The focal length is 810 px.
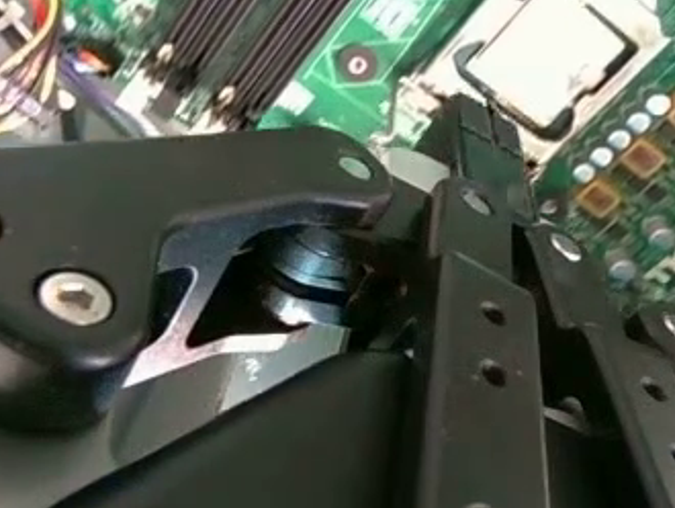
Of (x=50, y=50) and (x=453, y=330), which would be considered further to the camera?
(x=50, y=50)

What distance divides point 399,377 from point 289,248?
3.1cm

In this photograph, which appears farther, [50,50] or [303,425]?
[50,50]

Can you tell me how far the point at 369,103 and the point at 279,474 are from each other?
0.179m

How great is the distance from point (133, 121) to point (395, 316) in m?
0.165

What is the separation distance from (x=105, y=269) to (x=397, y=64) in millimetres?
165

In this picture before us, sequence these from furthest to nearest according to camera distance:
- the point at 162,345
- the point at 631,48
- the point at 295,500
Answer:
the point at 631,48 → the point at 162,345 → the point at 295,500

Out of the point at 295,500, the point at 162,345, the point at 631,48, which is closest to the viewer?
the point at 295,500

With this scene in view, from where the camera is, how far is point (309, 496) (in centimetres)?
7.0

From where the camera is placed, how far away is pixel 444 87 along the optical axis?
0.224 m

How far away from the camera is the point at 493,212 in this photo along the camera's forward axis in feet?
0.400

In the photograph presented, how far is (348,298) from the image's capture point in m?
0.114

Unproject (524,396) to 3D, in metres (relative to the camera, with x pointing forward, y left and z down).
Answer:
(0.082, -0.019, 0.015)

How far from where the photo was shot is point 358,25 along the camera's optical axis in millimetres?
224

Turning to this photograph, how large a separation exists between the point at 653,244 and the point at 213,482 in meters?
0.215

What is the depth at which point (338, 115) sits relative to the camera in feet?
0.793

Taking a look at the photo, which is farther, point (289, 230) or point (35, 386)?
point (289, 230)

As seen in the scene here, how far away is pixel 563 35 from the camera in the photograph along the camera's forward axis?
210 mm

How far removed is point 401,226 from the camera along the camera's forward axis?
116mm

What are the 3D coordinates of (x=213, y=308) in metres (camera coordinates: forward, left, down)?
(0.110, 0.016, 0.007)

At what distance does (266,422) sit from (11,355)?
22 millimetres

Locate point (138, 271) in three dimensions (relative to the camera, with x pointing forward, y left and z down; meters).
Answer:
(0.081, 0.019, 0.002)

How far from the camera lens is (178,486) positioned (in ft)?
0.218
